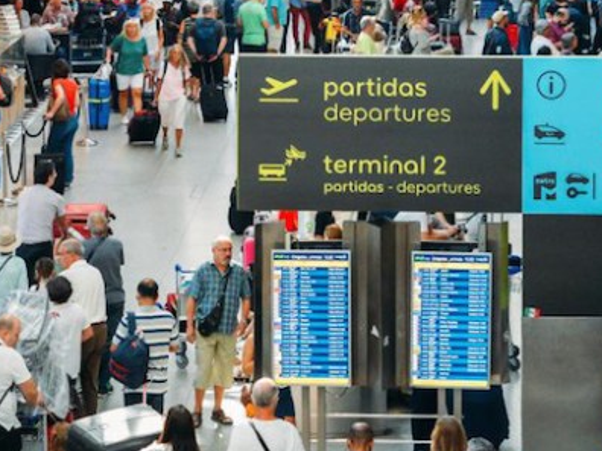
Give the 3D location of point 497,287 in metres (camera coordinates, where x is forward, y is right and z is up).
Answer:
(12.87, 1.11, -0.35)

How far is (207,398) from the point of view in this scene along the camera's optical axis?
51.7ft

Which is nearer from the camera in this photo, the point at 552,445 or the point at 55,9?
the point at 552,445

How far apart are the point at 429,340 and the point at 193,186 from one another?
36.2 ft

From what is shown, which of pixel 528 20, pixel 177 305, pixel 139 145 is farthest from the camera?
pixel 528 20

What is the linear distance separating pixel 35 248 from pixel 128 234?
376 centimetres

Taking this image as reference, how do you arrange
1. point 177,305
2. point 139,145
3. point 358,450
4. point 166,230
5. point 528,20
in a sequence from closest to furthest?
point 358,450 → point 177,305 → point 166,230 → point 139,145 → point 528,20

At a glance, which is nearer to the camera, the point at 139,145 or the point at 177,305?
the point at 177,305

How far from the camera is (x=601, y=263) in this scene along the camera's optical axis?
12750mm

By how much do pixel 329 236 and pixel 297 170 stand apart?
0.97 metres

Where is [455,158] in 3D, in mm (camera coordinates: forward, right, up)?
(12591, 848, 368)

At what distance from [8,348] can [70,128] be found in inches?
390

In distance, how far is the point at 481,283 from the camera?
12723 mm

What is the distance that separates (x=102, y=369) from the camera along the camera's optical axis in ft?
51.2

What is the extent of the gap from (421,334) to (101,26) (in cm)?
1901

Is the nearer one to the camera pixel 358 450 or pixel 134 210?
pixel 358 450

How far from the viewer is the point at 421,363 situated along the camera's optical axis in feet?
41.9

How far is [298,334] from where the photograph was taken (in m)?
12.8

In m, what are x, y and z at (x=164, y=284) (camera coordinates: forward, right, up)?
(18.77, -1.13, -0.49)

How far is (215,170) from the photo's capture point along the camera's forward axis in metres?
24.6

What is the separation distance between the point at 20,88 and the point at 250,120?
14.8m

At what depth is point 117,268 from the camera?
1560cm

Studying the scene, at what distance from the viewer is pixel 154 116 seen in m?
25.8
